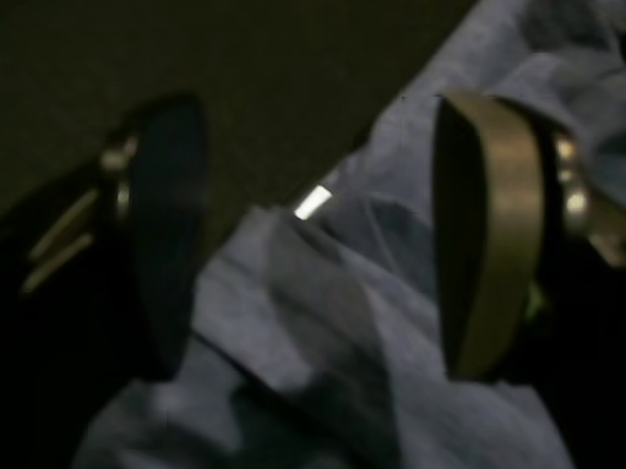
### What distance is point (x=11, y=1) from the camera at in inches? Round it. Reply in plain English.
The photo places point (x=11, y=1) at a depth of 10 inches.

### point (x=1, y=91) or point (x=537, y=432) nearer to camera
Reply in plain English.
For point (x=1, y=91) versus point (x=537, y=432), closer to the camera is point (x=537, y=432).

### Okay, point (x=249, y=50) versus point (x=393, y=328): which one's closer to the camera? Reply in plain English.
Checking point (x=249, y=50) against point (x=393, y=328), the one with less depth is point (x=393, y=328).

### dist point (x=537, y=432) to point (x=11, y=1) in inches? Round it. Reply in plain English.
Between point (x=537, y=432) and point (x=11, y=1), the distance is 9 inches.

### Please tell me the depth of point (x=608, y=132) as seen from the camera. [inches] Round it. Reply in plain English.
The z-distance from the camera to point (x=608, y=132) is 9 inches.

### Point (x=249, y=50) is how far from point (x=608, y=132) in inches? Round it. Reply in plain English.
The straight-line distance between point (x=608, y=132) and point (x=249, y=50) is 5 inches.

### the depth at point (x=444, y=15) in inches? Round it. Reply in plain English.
As far as I can tell, point (x=444, y=15) is 10 inches from the camera.

